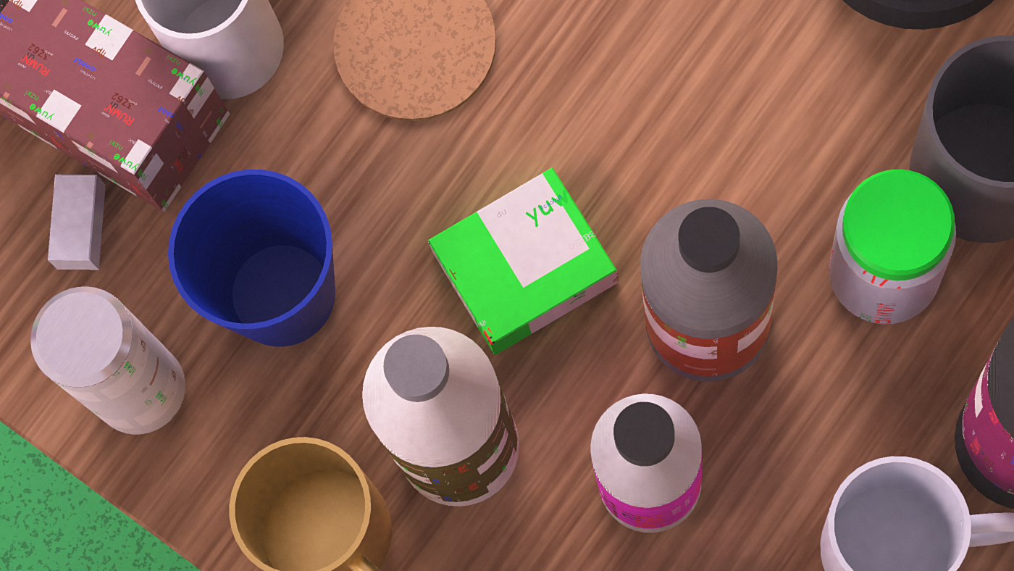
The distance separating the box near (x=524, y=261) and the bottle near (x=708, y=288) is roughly 0.16 m.
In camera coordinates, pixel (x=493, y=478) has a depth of 1.24 m.
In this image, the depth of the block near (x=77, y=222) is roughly 1.31 m.
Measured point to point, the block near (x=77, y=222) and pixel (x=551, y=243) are 0.27 m apart.
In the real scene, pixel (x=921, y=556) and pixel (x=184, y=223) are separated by 0.43 m, point to point.
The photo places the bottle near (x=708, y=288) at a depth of 1.14 m.
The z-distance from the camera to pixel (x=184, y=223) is 1.23 m.
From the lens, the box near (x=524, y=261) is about 1.28 m away.
